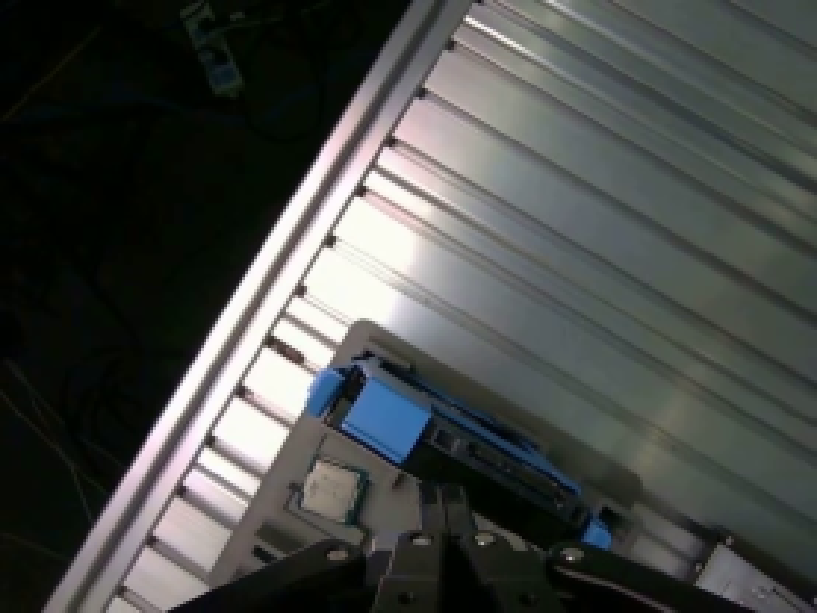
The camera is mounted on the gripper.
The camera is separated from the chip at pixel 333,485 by 12in.
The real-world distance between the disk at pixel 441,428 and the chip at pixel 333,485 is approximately 6in.
